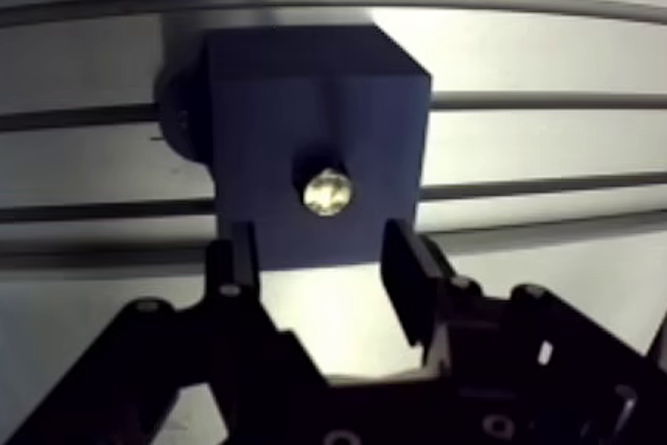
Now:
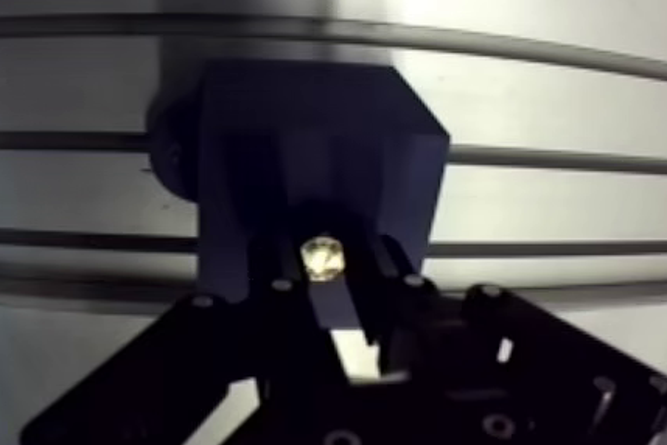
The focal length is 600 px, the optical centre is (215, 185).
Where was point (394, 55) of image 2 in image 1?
[375, 13]
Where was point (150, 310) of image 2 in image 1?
[171, 272]
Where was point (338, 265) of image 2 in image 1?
[343, 200]
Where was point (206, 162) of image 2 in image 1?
[215, 116]
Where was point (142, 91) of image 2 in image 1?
[146, 64]
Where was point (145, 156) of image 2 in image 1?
[155, 125]
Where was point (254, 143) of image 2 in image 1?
[257, 95]
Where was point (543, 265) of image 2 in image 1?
[531, 202]
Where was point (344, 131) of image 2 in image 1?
[335, 79]
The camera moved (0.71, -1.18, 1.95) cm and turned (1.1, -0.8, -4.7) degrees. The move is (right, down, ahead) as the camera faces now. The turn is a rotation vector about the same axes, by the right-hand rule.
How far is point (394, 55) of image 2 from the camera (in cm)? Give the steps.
In image 1: (375, 13)
Lens distortion: too large to triangulate
Estimated depth ≈ 22.5 cm
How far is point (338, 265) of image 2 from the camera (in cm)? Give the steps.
In image 1: (343, 200)
Lens distortion: small
Corrected for the turn = (343, 200) rotated by (-1.1, 0.8, 4.7) degrees = (350, 222)
Shift in y = 222 − 265 = -43 px
Pixels from centre = 222 − 185 = 37 px
Depth = (focal length × move down − pixels from centre × move ahead) / shift = (600 × (-1.18) − 37 × 1.95) / (-43) = (-708 − 72.15) / (-43) = -780.15 / (-43) = 18.1 cm
